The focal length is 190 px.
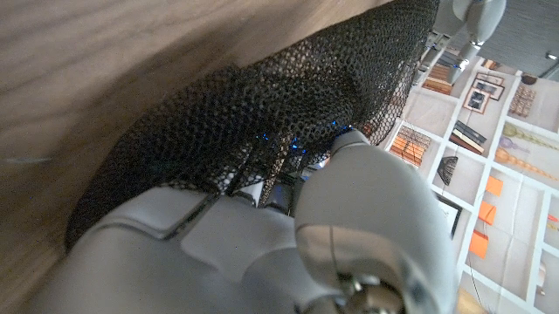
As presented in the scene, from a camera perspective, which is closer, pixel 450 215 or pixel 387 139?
pixel 450 215

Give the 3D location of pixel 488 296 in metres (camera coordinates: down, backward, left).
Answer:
(0.320, -0.507, -0.538)

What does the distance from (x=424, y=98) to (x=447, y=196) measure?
0.382 meters

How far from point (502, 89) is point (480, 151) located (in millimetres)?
316

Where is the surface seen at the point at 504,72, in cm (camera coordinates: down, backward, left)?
(-34.8, -80.1, -91.4)

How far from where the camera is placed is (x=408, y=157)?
67.5 cm

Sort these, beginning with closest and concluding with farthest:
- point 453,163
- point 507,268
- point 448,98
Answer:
point 507,268, point 453,163, point 448,98

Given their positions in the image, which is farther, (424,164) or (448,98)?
(448,98)

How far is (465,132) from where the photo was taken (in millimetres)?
701

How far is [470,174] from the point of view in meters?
0.635

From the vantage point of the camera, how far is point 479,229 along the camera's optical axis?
1.867 feet

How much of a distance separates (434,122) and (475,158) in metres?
0.168

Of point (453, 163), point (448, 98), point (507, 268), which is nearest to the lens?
point (507, 268)

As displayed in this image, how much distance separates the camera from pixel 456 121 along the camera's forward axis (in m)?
0.723

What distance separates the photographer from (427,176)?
2.107 ft

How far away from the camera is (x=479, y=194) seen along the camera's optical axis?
609 millimetres

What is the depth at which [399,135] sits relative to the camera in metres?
0.716

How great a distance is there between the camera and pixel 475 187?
0.617 meters

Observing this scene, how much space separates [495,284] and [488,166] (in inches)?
13.30

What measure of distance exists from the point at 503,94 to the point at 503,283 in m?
0.654

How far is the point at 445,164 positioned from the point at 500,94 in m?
0.402

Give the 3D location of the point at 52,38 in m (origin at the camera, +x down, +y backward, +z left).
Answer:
(-0.037, -0.062, 0.073)

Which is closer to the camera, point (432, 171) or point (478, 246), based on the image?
point (478, 246)
